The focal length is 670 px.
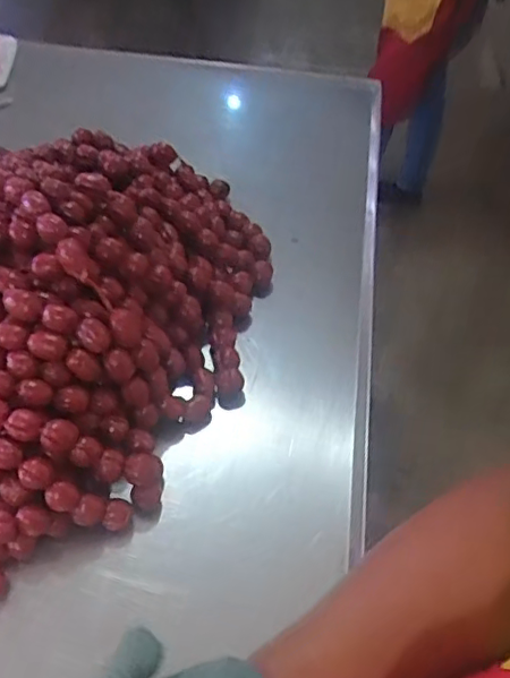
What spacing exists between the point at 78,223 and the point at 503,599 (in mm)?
601

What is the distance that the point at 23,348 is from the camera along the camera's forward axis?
71.3cm

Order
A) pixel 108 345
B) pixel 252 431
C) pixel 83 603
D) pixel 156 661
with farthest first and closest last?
pixel 252 431
pixel 108 345
pixel 83 603
pixel 156 661

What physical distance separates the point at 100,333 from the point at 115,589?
0.276 meters

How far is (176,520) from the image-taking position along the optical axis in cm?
75.2

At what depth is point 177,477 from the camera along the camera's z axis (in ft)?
2.569

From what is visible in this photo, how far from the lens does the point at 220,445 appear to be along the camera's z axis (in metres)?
0.838

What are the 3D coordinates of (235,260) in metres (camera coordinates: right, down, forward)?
(-0.030, -0.113, 0.983)

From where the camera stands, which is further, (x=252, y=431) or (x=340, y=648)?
(x=252, y=431)

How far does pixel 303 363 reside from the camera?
100.9cm

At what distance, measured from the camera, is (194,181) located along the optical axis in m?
1.073

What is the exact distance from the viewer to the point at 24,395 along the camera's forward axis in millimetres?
696

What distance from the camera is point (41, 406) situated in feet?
2.326

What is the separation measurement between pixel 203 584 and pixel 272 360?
1.123ft

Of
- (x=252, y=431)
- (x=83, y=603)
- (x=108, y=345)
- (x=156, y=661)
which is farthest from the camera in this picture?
(x=252, y=431)

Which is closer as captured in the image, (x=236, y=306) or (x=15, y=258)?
(x=15, y=258)

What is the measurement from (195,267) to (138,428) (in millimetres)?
266

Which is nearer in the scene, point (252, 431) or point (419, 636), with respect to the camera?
point (419, 636)

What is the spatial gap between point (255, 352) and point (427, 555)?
1.733 feet

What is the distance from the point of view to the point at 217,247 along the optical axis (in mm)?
974

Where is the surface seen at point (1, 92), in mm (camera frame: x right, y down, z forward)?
(-488, -474, 1289)

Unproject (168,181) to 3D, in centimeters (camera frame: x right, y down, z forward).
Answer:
(-13.2, -23.7, 102.1)

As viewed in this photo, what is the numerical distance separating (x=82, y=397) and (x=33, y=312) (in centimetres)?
10.7
